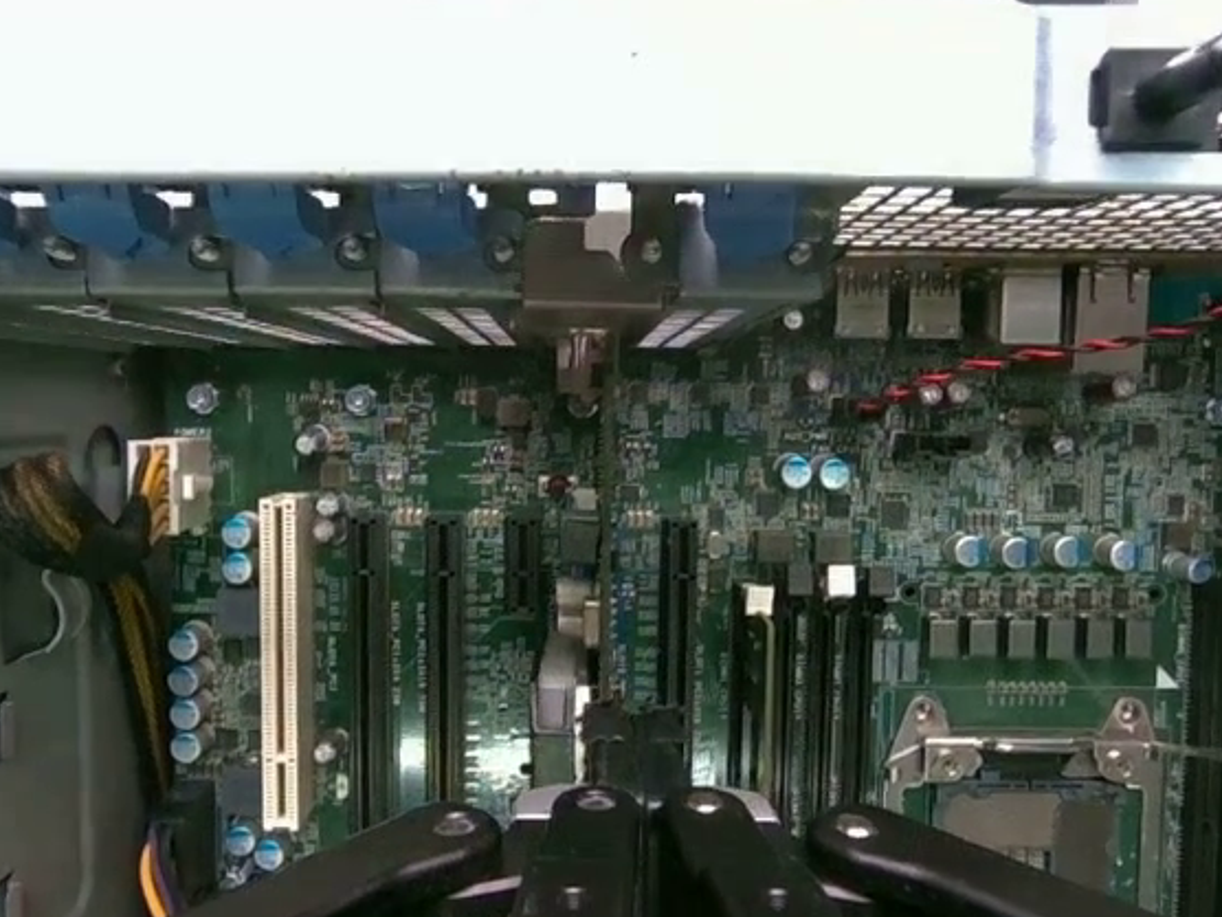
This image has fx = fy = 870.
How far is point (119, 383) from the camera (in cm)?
21.6
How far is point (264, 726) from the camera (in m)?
0.218
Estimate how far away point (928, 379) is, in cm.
19.4
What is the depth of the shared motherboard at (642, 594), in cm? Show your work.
Actual size ≈ 27.3 cm
Edges: (175, 581), (1194, 610)
Size in pixels = √((1194 - 175)² + (610 - 581)²) = 1019 px
Distance = focal length · actual size / size in pixels = 870 · 27.3 / 1019 = 23.3 cm
